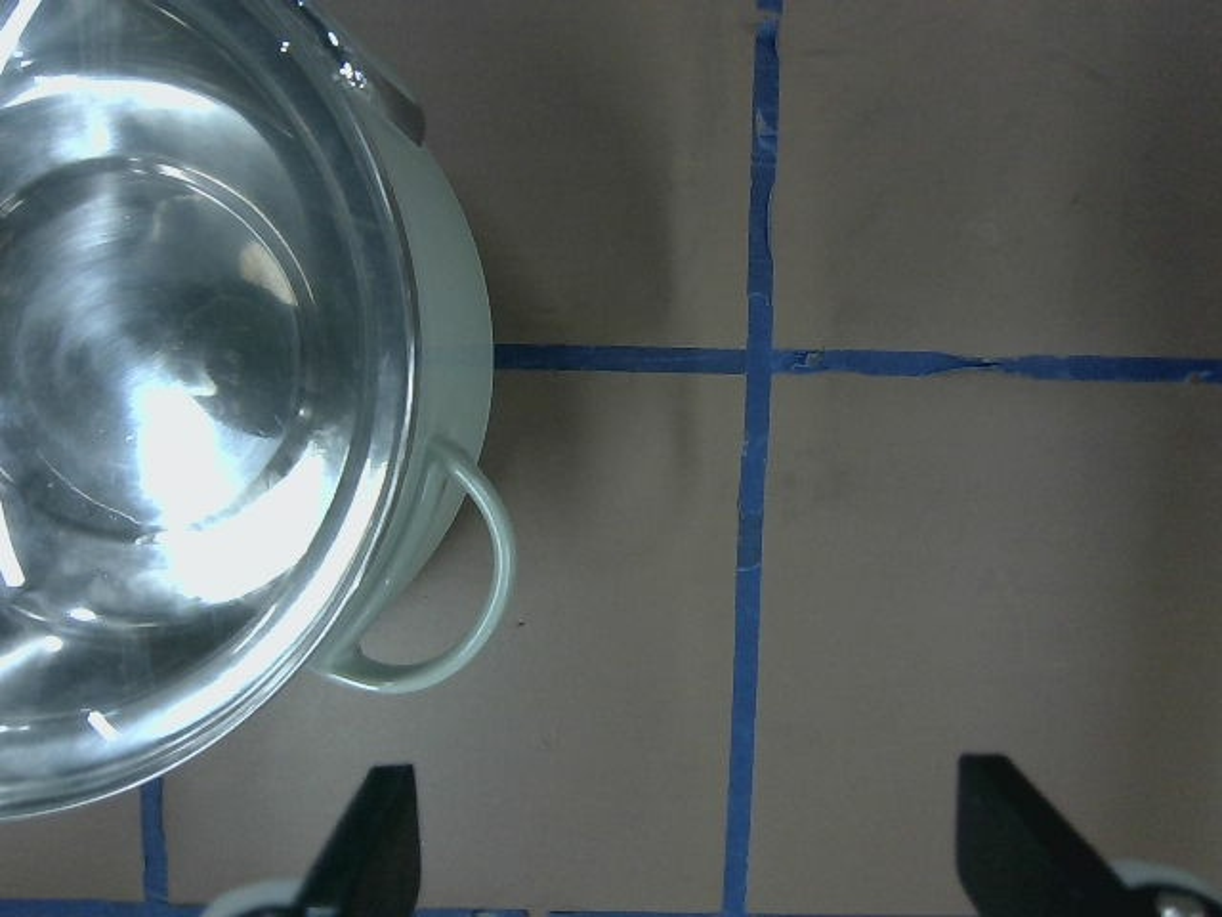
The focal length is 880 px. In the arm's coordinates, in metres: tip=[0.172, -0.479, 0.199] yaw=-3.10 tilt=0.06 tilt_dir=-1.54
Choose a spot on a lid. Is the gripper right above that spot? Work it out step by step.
Lid: pixel (210, 339)
Spot straight below the gripper: (646, 586)
Error right in the picture ≈ -0.151 m
Error up in the picture ≈ 0.097 m
Picture right, in the arm's axes = (cos(yaw), sin(yaw)) = (cos(-3.10), sin(-3.10)) = (-0.999, -0.042)
Picture up, in the arm's axes = (-sin(yaw), cos(yaw)) = (0.042, -0.999)
Move = error right × picture right + error up × picture up = -0.151 × (-0.999, -0.042) + 0.097 × (0.042, -0.999) = (0.155, -0.091) m
Goal = tip + move = (0.172, -0.479) + (0.155, -0.091) = (0.327, -0.570) m
Distance to move = √(0.155² + (-0.091)²) = 0.180 m
Lined up (within 0.02 m)? 0.180 ≥ 0.02, so no
